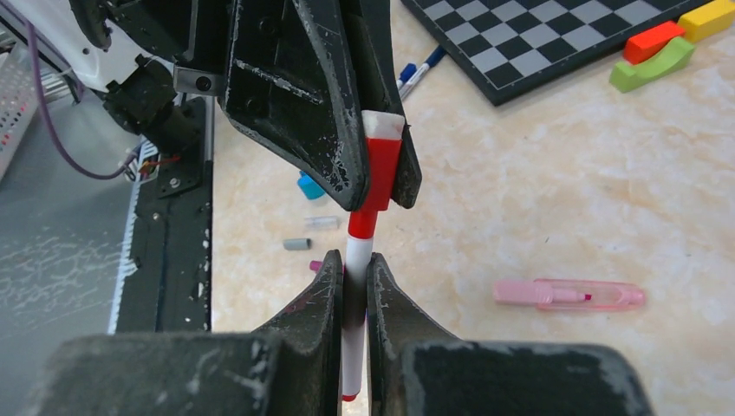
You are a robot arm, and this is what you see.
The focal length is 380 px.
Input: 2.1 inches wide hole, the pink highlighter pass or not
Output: yes
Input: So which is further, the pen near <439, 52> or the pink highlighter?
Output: the pen
